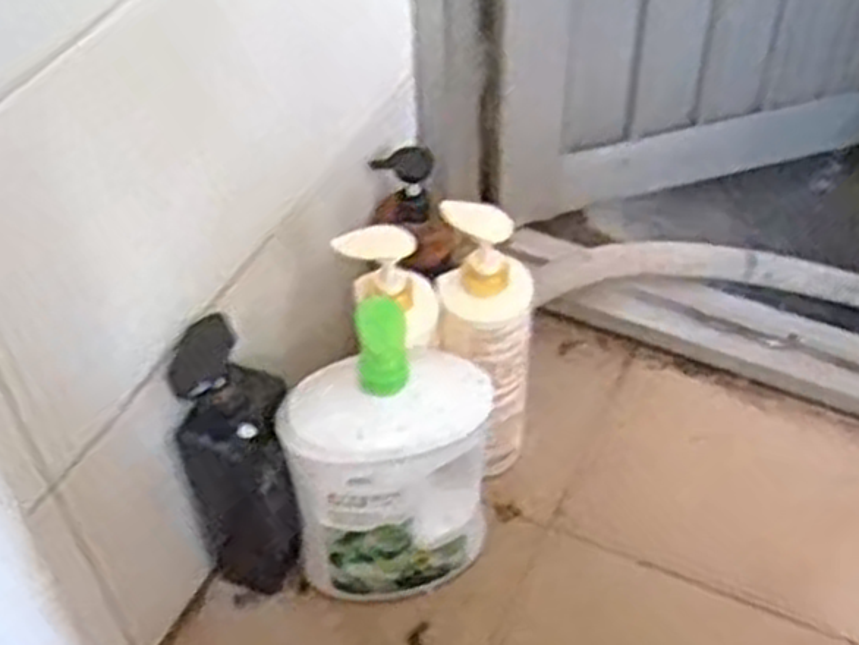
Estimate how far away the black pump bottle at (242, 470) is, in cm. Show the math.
Endpoints: (219, 312), (253, 590)
True size ≈ 21.0 cm
Size in the image = √((253 − 219)² + (590 − 312)²) = 280 px
Focal length ≈ 1130 px
Distance from the camera = focal length × true size / size in the image = 1130 × 21.0 / 280 = 84.8 cm
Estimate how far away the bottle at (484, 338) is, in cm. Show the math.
Endpoints: (499, 207), (485, 474)
True size ≈ 21.5 cm
Size in the image = √((499 − 485)² + (474 − 207)²) = 267 px
Distance from the camera = focal length × true size / size in the image = 1130 × 21.5 / 267 = 91.0 cm
